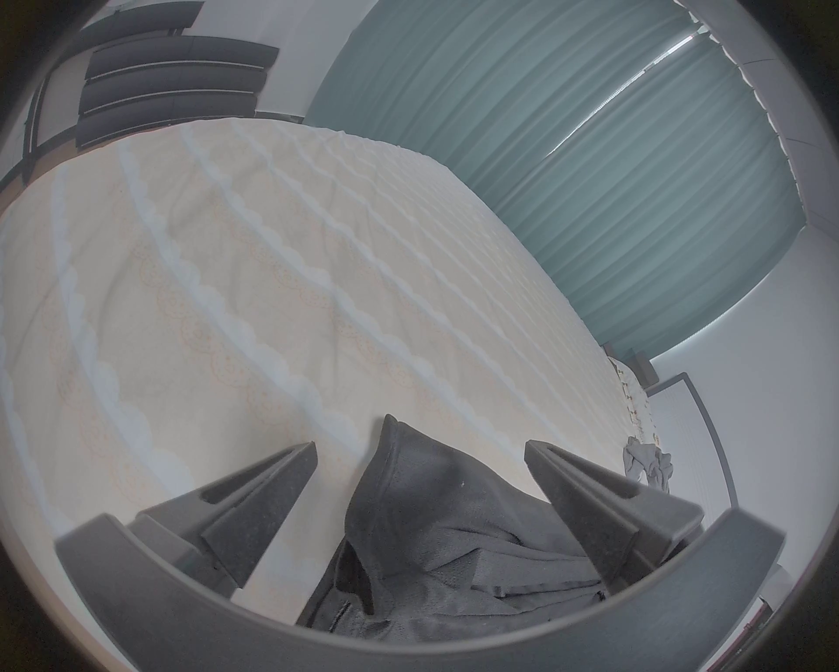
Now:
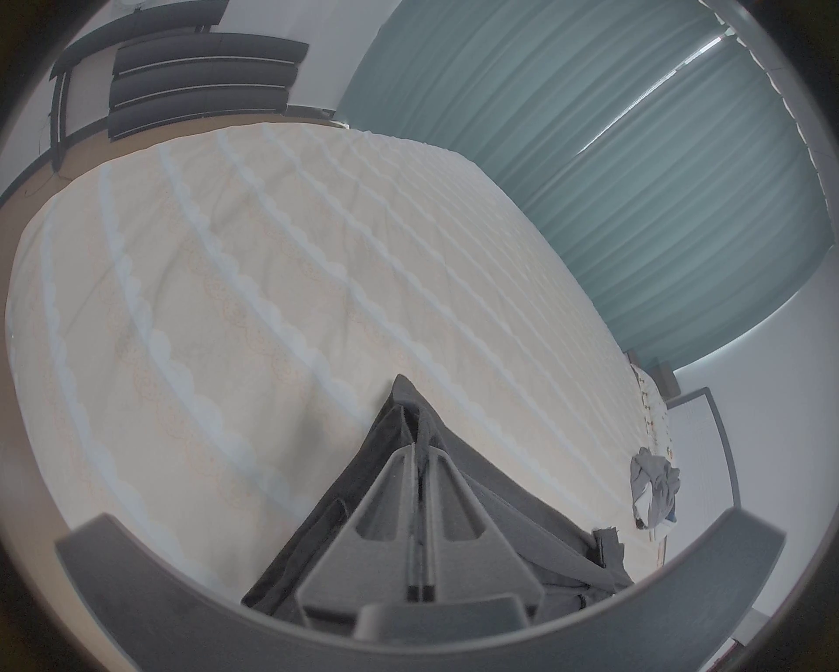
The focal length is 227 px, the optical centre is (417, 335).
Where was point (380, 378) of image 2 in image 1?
[381, 402]
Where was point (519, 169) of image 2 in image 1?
[491, 172]
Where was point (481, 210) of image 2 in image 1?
[459, 213]
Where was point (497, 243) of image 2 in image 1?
[479, 246]
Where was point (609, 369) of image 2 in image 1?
[592, 363]
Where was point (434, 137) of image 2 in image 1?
[405, 142]
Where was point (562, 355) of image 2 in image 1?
[552, 355]
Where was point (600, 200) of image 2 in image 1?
[570, 200]
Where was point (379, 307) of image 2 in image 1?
[371, 318]
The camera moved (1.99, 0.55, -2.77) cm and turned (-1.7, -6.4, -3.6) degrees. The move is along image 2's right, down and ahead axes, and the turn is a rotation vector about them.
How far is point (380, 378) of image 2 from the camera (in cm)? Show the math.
Same point in image 1: (381, 402)
Lens distortion: small
With the camera's turn undone = (381, 402) rotated by (1.7, 6.4, 3.6) degrees = (403, 392)
Parallax in x = 403 - 380 = 23 px
Pixels from centre = 403 - 417 = -14 px
Depth = (focal length * move right - pixels from centre * move ahead) / parallax = (227 * 1.99 - (-14) * (-2.77)) / 23 = (451.73 - 38.78) / 23 = 412.95 / 23 = 18.0 cm
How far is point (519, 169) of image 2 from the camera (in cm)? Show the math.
Same point in image 1: (491, 172)
Lens distortion: too large to triangulate
Estimated depth ≈ 110.1 cm
